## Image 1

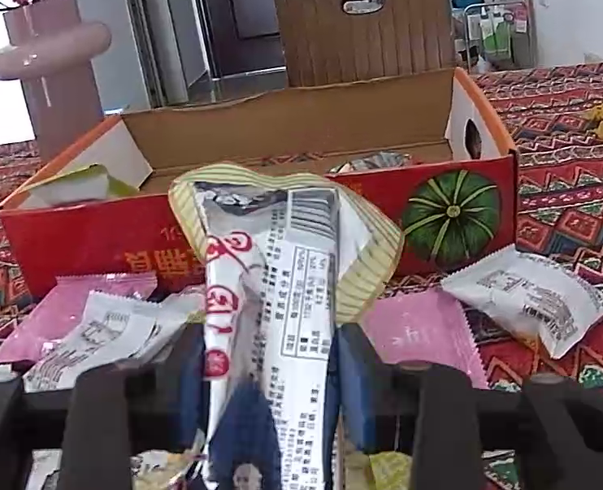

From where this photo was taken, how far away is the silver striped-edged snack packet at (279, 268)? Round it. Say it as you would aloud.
fourteen centimetres
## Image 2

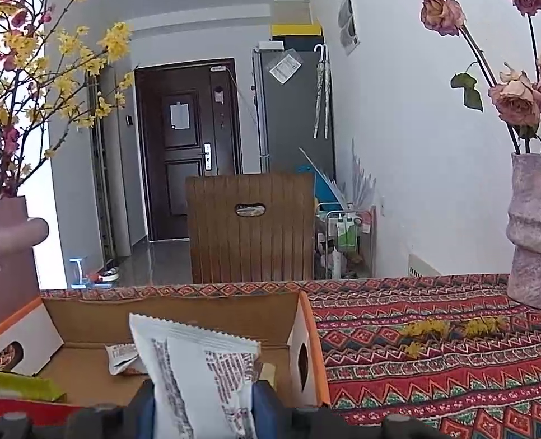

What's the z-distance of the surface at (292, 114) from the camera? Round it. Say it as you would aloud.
three hundred nine centimetres
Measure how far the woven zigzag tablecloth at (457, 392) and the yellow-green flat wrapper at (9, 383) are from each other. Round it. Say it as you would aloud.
forty centimetres
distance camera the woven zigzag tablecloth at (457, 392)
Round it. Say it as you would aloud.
thirty-six centimetres
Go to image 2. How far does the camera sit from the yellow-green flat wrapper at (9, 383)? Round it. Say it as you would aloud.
twenty-five centimetres
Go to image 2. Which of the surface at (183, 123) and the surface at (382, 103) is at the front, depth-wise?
the surface at (382, 103)
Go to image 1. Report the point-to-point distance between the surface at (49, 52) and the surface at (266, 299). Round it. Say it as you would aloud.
fifty-seven centimetres
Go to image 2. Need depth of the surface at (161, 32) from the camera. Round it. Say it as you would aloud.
four hundred thirty-two centimetres
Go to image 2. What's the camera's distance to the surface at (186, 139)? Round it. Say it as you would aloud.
four hundred eighty-two centimetres
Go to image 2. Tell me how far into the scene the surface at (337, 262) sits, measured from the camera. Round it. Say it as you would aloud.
two hundred eleven centimetres
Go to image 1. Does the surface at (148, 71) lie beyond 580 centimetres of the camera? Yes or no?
no
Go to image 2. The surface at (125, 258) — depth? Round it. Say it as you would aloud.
three hundred ninety-four centimetres
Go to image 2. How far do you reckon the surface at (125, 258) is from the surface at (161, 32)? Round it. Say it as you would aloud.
two hundred sixty centimetres
